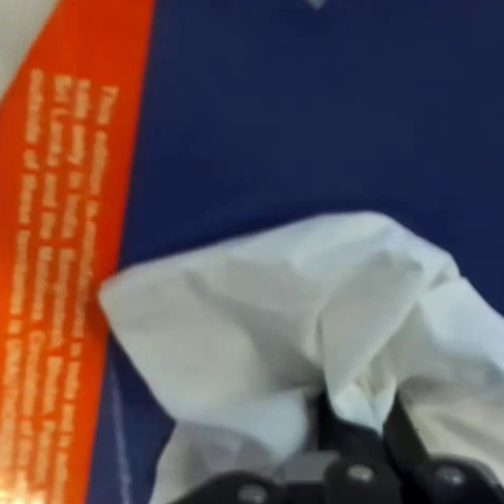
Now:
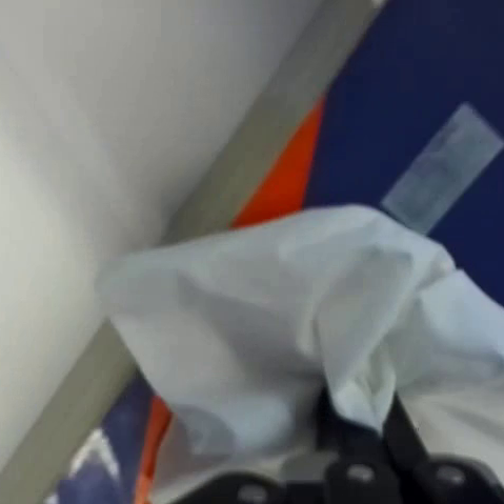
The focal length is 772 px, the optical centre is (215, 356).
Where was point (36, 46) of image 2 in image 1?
out of view
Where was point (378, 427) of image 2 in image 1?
moved
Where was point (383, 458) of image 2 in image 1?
on the gripper
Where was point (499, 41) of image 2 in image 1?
out of view
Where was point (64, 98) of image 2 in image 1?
out of view
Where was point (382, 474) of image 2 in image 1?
on the gripper
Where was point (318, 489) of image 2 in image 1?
on the gripper
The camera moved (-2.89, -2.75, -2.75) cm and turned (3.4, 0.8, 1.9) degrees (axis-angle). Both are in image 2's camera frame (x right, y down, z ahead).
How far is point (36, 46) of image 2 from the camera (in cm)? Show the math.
In image 1: out of view, so can't triangulate
Depth by eye ≈ 17.4 cm
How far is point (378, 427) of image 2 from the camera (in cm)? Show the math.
In image 1: it moved, so can't triangulate
Depth by eye ≈ 14.8 cm
